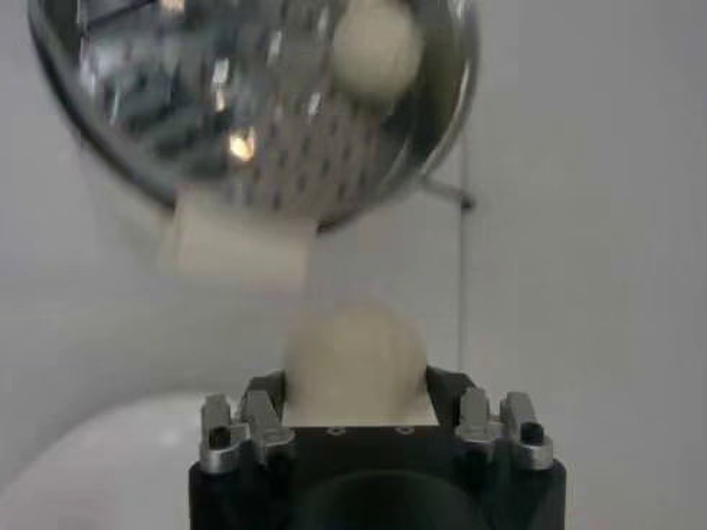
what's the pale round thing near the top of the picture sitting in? the metal colander
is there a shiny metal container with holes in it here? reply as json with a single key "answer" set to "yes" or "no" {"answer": "yes"}
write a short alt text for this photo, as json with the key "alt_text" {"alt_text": "blurry wrist-camera view of a black gripper at a rounded cream object, with a shiny perforated metal bowl on a pale surface beyond it"}
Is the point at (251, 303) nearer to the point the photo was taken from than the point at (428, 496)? No
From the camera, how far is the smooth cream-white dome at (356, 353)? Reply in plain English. Maybe 23.4 cm.
